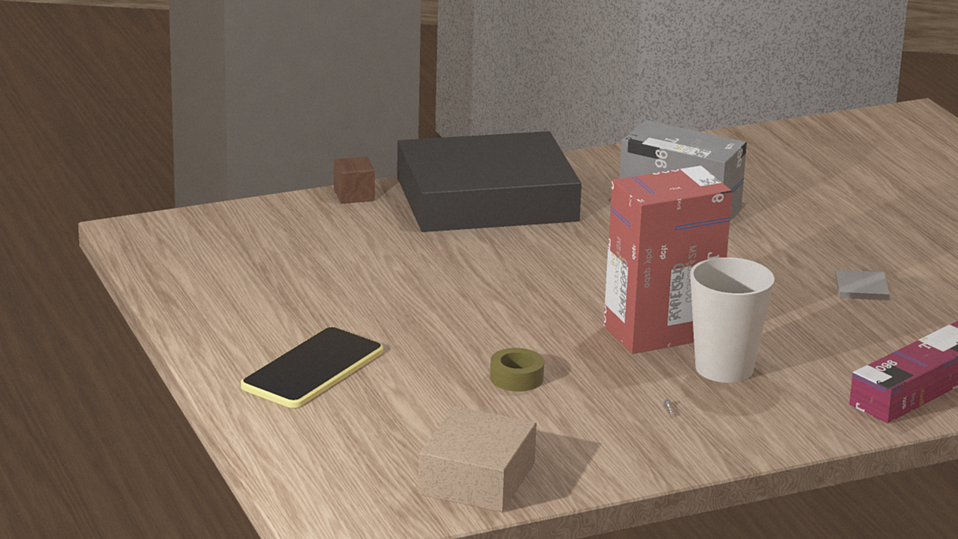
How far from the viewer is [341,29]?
13.104 ft

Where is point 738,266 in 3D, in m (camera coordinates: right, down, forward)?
(0.245, -0.003, 2.310)

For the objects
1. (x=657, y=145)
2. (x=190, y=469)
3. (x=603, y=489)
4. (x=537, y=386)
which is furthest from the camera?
(x=190, y=469)

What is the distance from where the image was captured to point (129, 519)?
353.1 centimetres

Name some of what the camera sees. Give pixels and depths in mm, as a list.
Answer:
- phone [311,367]: 2283 mm
- tile [861,284]: 2473 mm

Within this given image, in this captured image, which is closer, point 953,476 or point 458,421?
point 458,421

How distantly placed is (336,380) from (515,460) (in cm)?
25.0

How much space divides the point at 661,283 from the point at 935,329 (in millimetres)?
294

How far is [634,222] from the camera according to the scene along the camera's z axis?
2.291m

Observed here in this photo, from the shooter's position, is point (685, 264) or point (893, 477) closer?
point (685, 264)

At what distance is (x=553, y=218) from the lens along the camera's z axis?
2.595m

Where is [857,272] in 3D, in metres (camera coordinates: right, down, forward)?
(0.387, 0.003, 2.499)

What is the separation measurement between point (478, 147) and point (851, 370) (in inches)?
21.20

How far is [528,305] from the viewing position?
2.426 meters

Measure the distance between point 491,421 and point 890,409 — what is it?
377 mm

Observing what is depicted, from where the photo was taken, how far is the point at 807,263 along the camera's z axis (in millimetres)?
2530

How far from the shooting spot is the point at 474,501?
2.084m

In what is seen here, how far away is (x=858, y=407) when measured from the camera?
2255 millimetres
